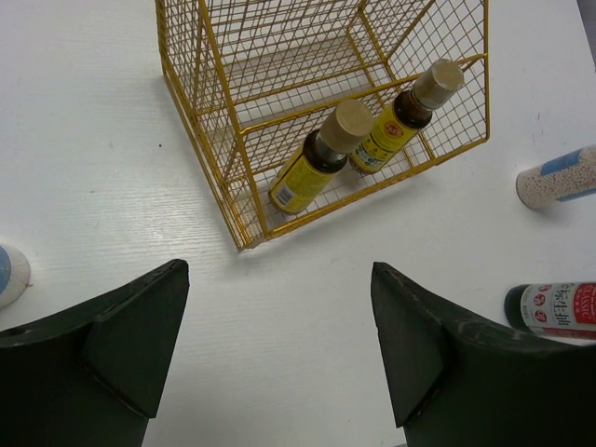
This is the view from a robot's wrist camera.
Q: Check if the surface at <479, 142> is closer to camera than the surface at <166, 284>.
1. No
2. Yes
A: 1. No
Q: What's nearer the camera in this picture, the surface at <31, 332> or the surface at <552, 117>?
1. the surface at <31, 332>
2. the surface at <552, 117>
A: 1. the surface at <31, 332>
Q: Looking at this photo, what's the depth of the surface at <21, 296>?
1. 32.5 cm
2. 63.6 cm
3. 16.6 cm
4. 124.4 cm
A: 1. 32.5 cm
Q: So how far away from us is the surface at <142, 33> in this picture?
1. 245.6 cm
2. 74.0 cm
3. 40.6 cm
4. 134.8 cm
A: 3. 40.6 cm
Q: How far from the camera would you say the surface at <104, 242> is?
1. 66.4 cm
2. 125.0 cm
3. 35.3 cm
A: 3. 35.3 cm
